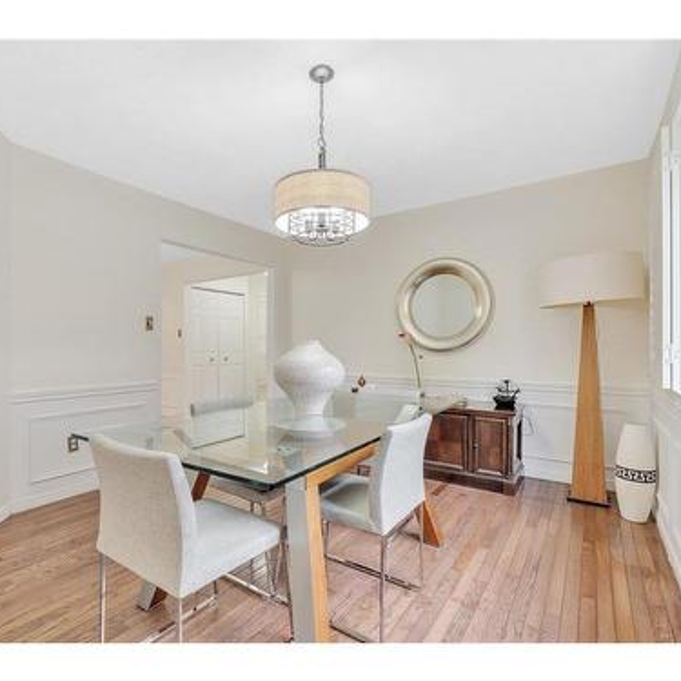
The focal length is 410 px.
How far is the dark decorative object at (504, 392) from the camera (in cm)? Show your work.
Endpoints: (506, 378), (506, 410)
Real size: about 23.2 cm
Size in the image = 410 - 378 = 32 px
Depth = focal length * real size / size in the image = 410 * 23.2 / 32 = 297.2 cm
